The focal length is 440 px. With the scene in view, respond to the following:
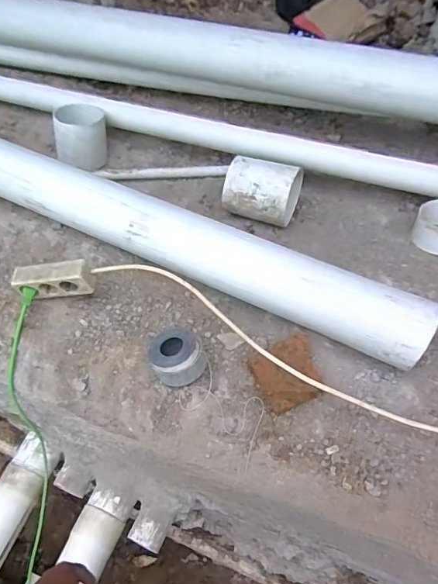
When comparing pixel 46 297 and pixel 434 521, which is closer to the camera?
pixel 434 521

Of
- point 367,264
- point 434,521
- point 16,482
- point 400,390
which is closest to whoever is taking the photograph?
point 434,521

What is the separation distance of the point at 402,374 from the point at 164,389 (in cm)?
41.2

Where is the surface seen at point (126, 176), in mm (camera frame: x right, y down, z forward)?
(-226, -262, 1097)

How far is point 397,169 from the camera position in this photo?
114.4cm

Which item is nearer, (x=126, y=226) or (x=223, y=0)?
(x=126, y=226)

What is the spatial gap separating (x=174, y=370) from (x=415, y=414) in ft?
1.33

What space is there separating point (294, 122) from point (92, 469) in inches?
42.23

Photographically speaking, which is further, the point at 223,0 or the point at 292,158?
the point at 223,0

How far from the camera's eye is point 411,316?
2.331 feet

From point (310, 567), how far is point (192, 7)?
176.3cm

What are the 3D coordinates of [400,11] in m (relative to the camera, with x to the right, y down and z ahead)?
(0.546, -0.834, 1.577)

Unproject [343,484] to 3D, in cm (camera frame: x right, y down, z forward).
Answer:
(20.1, 31.8, 69.4)

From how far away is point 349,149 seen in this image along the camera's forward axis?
120.5cm

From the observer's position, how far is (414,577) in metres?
0.78

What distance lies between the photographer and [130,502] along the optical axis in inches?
41.73

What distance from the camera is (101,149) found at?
3.733 ft

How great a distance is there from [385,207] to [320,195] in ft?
0.49

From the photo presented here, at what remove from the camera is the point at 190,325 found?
0.87 m

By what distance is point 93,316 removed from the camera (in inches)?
33.96

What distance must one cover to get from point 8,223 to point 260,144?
2.135ft

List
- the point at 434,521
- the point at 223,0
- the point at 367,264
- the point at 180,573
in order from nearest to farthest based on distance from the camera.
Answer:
the point at 434,521, the point at 367,264, the point at 180,573, the point at 223,0

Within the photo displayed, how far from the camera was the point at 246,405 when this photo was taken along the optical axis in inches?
29.96
